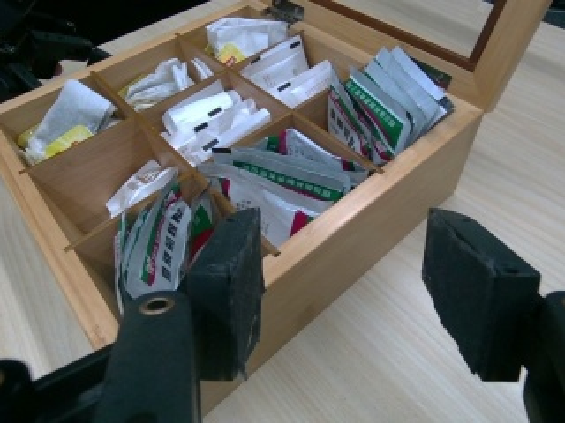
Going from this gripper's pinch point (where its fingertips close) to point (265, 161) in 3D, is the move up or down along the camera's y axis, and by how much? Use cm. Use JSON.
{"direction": "up", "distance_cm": 3.2}

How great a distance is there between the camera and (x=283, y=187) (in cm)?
19.1

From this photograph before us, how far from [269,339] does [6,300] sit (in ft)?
0.600

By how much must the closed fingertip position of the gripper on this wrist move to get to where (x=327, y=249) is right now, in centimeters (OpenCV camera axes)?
(0.5, 1.2, 7.0)

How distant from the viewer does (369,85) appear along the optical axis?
0.738 feet

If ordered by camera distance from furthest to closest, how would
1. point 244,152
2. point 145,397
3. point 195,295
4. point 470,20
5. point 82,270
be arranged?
point 470,20 → point 244,152 → point 82,270 → point 195,295 → point 145,397

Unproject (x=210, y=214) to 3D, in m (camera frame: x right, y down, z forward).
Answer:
(-0.036, 0.001, 0.201)

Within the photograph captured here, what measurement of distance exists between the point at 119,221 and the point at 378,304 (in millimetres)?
151

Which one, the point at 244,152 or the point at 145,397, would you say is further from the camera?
the point at 244,152

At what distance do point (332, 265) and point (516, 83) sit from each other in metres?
0.286

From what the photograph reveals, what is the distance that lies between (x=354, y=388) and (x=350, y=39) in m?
0.230

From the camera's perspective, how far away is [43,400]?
0.063 m

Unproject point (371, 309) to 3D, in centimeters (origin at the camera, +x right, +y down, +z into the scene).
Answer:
(5.4, 5.9, 22.7)

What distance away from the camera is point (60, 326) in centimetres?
24.5

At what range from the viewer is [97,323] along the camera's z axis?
0.528ft

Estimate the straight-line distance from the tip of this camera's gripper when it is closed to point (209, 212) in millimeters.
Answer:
104

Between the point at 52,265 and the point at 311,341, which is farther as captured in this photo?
the point at 311,341

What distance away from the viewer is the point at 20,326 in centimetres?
24.8

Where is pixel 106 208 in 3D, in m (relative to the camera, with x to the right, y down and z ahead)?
(-0.120, -0.002, 0.272)

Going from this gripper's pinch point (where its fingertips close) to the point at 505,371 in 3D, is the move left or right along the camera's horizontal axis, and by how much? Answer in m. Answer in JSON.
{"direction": "right", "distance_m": 0.027}

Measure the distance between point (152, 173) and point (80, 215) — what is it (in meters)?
0.065

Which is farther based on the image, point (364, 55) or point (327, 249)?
point (364, 55)

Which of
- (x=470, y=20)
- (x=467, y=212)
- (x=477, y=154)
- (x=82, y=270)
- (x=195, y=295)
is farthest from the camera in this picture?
(x=470, y=20)

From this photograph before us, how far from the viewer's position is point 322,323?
0.226 meters

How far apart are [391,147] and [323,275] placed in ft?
0.269

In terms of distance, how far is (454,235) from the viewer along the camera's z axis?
0.271 feet

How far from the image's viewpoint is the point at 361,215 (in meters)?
0.185
